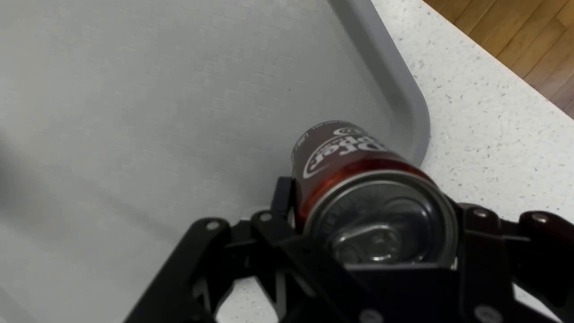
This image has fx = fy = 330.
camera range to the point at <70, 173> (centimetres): 28
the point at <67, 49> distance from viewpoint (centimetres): 25
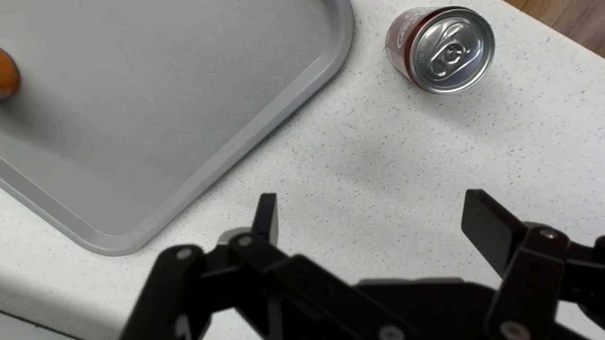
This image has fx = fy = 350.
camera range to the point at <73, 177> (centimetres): 41
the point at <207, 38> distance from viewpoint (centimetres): 34
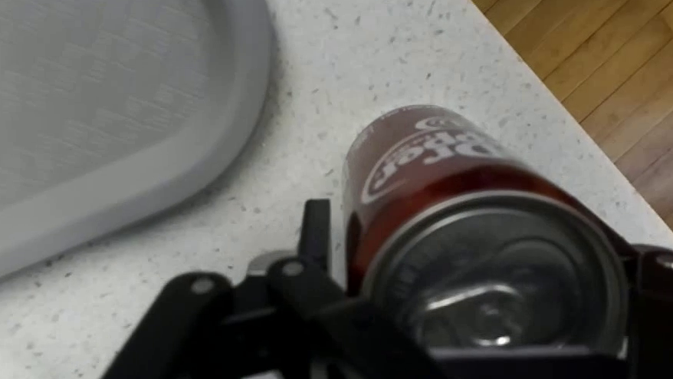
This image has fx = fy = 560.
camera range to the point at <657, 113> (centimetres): 104
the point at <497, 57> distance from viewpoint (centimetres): 20
